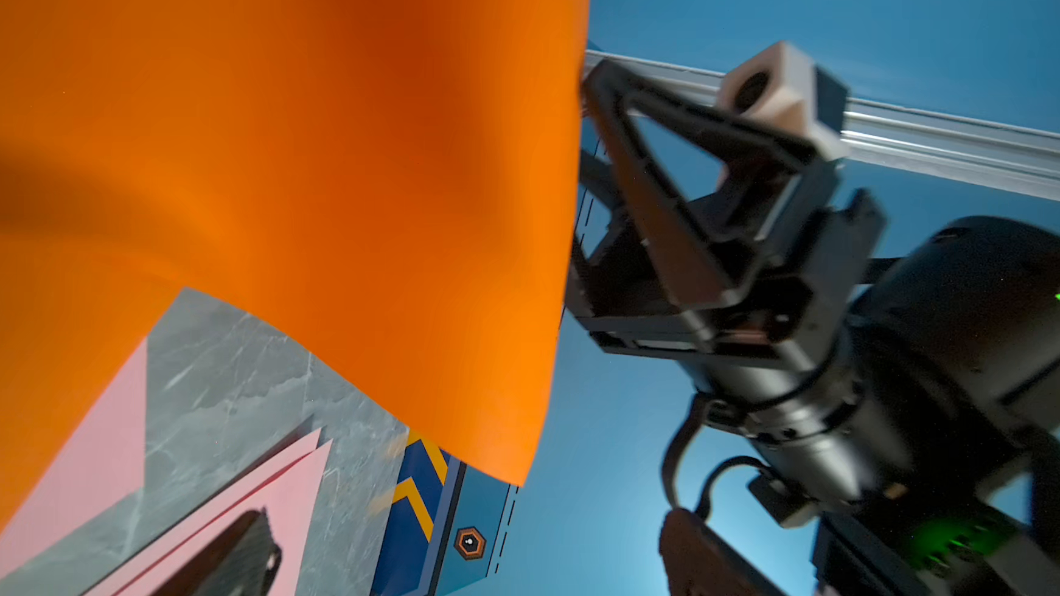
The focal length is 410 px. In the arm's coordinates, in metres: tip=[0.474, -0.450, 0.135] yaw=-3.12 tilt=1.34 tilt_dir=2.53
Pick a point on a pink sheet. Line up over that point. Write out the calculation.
Pink sheet: at (94, 475)
Spot straight below the gripper: (74, 393)
Error right in the picture ~ -0.017 m (measured parallel to the ground, though from here the point appears right of the landing spot)
Error up in the picture ~ -0.022 m
Picture right, in the arm's axes = (cos(yaw), sin(yaw)) = (cos(-3.12), sin(-3.12)) = (-1.000, -0.022)
Picture up, in the arm's axes = (-sin(yaw), cos(yaw)) = (0.022, -1.000)
Move = error right * picture right + error up * picture up = -0.017 * (-1.000, -0.022) + (-0.022) * (0.022, -1.000) = (0.017, 0.022) m
Target = tip + move = (0.474, -0.450) + (0.017, 0.022) = (0.491, -0.428) m
Length of the move = sqrt(0.017**2 + 0.022**2) = 0.028 m
Lined up before the move (within 0.02 m)? 0.028 >= 0.02, so no
